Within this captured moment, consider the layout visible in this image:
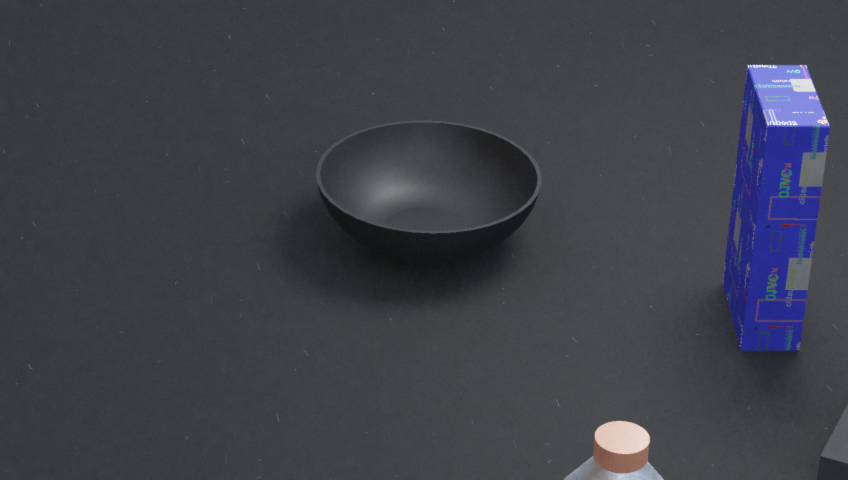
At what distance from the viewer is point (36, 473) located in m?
1.44

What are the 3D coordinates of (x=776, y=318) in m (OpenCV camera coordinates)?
(0.240, 0.053, 1.561)

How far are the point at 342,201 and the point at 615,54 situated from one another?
36.7 cm

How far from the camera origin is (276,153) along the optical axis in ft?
5.88

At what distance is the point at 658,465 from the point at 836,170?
423mm

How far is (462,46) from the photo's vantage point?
6.422ft

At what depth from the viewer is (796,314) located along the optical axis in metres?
1.56

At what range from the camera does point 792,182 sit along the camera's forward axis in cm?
150.5

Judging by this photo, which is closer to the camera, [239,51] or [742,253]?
[742,253]

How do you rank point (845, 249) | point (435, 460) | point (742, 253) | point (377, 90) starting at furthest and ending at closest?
point (377, 90) → point (845, 249) → point (742, 253) → point (435, 460)

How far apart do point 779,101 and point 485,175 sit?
0.29 metres

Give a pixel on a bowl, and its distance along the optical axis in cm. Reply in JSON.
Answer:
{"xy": [428, 189], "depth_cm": 173.2}

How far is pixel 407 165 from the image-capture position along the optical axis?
1.74m

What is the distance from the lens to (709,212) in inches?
68.19

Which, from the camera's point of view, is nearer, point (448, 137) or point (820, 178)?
point (820, 178)

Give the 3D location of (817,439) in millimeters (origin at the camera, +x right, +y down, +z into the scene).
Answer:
(255, 129, 1489)

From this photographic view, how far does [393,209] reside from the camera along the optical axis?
5.623ft

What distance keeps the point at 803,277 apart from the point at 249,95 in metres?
0.53
